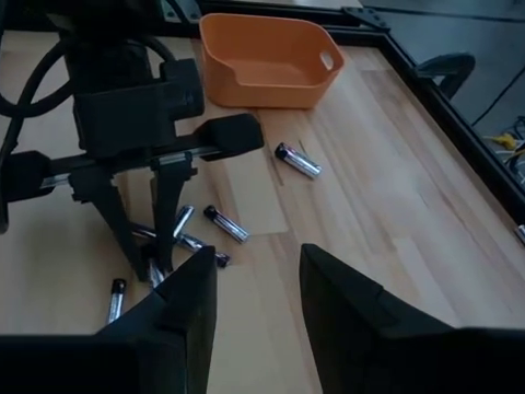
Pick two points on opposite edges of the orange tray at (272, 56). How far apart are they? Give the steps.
True size ≈ 15.7 cm
Edges: (204, 60), (344, 63)
Apparent size = √((344 - 204)² + (63 - 60)²) = 140 px
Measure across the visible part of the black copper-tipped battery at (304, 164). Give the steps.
True size ≈ 4.9 cm
Edges: (277, 148), (319, 174)
Apparent size = √((319 - 277)² + (174 - 148)²) = 49 px
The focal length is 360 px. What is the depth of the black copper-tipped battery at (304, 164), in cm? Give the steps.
Distance from the camera = focal length · true size / apparent size = 360 · 4.9 / 49 = 36.0 cm
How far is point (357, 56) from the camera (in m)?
0.52
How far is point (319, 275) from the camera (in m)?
0.08
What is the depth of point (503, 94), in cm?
225.4
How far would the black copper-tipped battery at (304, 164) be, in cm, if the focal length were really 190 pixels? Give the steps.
Distance from the camera = focal length · true size / apparent size = 190 · 4.9 / 49 = 19.0 cm
